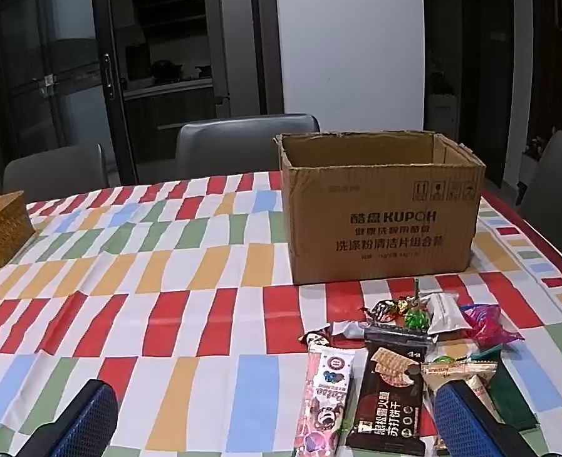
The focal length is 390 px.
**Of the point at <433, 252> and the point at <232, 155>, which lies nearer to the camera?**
the point at <433, 252>

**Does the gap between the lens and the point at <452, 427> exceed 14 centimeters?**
no

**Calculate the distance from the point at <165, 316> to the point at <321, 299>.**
18.2 centimeters

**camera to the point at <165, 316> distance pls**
42.4 centimeters

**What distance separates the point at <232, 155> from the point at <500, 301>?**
72.5 centimeters

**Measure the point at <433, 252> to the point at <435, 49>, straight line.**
361.7 centimeters

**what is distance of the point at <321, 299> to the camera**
43.7 centimeters

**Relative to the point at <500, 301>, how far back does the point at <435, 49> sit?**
287.7 centimeters

